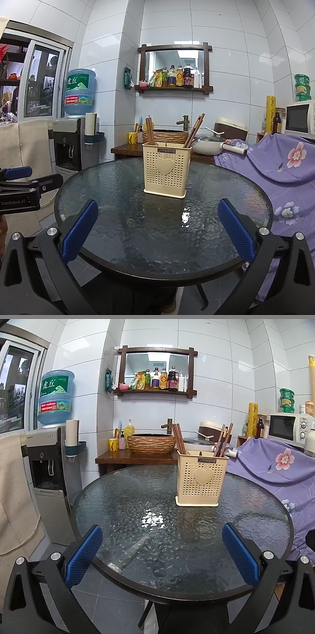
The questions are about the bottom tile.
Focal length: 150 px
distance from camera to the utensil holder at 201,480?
It's about 40.2cm away.
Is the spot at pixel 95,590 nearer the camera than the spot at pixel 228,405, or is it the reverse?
The spot at pixel 95,590 is the nearer one.
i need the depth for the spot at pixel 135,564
Approximately 23.3cm.
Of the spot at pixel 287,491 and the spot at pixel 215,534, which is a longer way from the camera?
The spot at pixel 287,491 lies farther out.
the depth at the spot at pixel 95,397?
90.7cm, roughly.
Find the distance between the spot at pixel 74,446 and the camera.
The depth is 82.2cm.
